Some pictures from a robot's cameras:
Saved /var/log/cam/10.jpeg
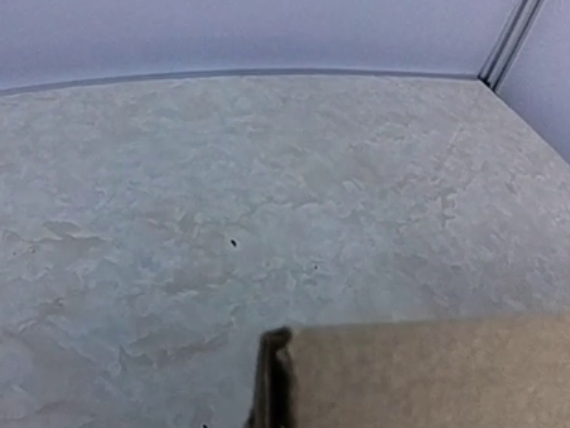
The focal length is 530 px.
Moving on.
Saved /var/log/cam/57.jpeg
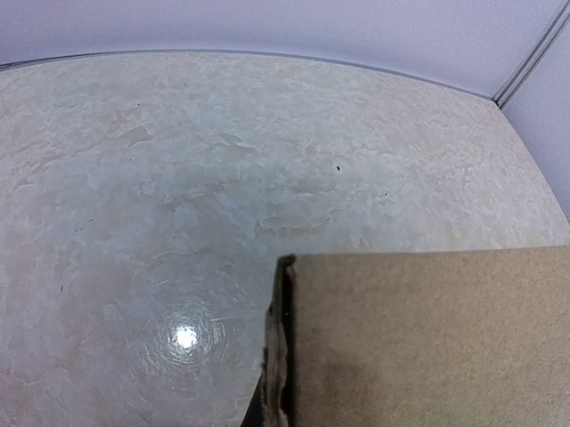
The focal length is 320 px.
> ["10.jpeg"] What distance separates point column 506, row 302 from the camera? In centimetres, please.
The distance from the camera to point column 506, row 302 is 43.7cm.
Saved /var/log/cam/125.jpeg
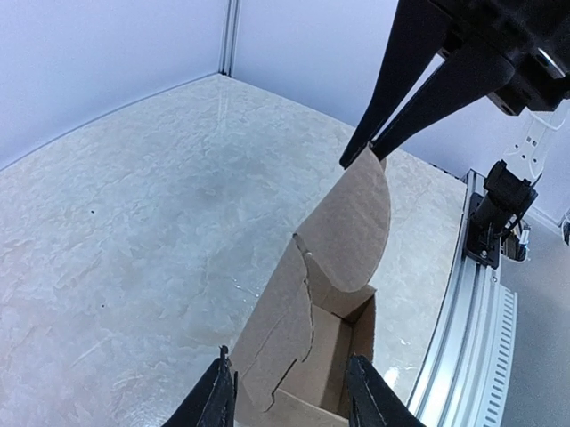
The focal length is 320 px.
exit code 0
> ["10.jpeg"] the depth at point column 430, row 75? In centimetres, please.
Seen from the camera, point column 430, row 75 lies at a depth of 80.2cm.
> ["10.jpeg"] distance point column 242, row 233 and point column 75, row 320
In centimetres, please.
The real-world distance between point column 242, row 233 and point column 75, row 320 is approximately 15.0cm.
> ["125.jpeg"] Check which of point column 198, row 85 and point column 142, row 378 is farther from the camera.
Out of point column 198, row 85 and point column 142, row 378, the one further from the camera is point column 198, row 85.
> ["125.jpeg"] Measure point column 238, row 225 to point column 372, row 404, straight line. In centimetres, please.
Going straight from point column 238, row 225 to point column 372, row 404 covers 35.8cm.
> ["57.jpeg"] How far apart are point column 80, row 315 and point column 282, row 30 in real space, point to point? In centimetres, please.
As the crow flies, point column 80, row 315 to point column 282, row 30 is 50.4cm.
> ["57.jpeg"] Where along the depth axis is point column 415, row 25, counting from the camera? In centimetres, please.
Looking through the camera, point column 415, row 25 is about 48.8cm away.
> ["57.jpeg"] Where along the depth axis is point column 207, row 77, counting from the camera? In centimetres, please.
The estimated depth of point column 207, row 77 from the camera is 41.1cm.
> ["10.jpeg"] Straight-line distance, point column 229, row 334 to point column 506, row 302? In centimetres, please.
Point column 506, row 302 lies at a distance from point column 229, row 334 of about 25.1cm.
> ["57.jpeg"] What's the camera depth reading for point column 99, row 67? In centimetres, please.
Along the camera's viewing axis, point column 99, row 67 is 38.1cm out.
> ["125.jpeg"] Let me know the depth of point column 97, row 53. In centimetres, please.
The camera sees point column 97, row 53 at a depth of 50.0cm.
